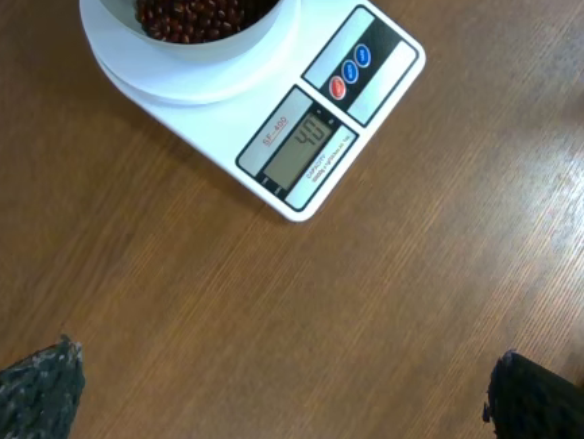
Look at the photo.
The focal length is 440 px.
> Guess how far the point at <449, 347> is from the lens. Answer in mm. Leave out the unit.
297
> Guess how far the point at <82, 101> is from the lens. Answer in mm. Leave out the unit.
314
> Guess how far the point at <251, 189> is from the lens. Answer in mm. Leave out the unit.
289
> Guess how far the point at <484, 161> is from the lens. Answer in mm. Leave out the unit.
312
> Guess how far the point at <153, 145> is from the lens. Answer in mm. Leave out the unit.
311
